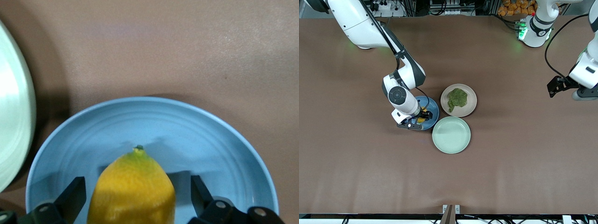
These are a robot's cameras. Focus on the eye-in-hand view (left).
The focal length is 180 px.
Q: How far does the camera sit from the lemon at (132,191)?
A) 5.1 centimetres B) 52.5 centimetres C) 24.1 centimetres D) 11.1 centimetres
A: D)
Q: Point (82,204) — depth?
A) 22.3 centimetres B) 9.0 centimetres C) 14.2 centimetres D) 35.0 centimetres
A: C)
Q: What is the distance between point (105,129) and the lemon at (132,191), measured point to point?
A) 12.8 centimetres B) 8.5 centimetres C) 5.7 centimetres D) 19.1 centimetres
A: C)
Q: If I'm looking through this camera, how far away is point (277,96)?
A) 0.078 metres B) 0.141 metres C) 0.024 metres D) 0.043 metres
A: B)
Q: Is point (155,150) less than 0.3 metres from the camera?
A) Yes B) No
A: A)
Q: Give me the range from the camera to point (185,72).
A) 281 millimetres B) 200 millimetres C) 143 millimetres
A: C)
